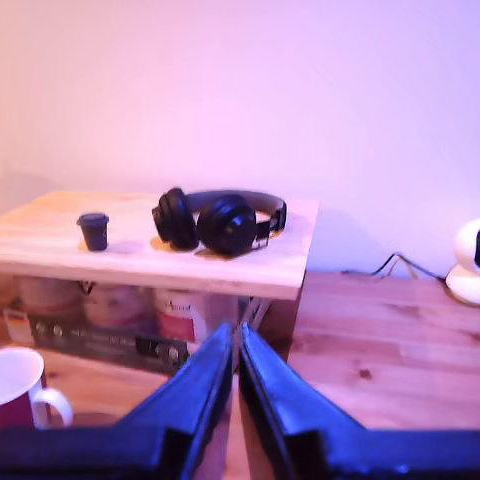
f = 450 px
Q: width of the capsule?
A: 2.8 centimetres or so.
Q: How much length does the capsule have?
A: Probably 4.7 centimetres.
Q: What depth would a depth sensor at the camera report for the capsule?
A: Estimated at 53.5 centimetres.
